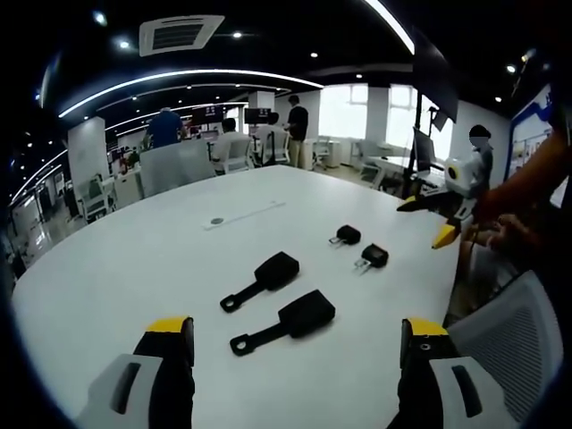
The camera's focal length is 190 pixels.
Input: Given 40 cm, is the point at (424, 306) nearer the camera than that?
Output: Yes.
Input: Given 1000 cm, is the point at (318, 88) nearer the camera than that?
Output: Yes.
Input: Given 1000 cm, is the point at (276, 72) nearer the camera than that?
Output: Yes.
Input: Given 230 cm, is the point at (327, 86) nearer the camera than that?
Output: No.
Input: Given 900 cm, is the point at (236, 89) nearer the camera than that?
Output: Yes.
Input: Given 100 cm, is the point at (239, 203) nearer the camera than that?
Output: Yes.
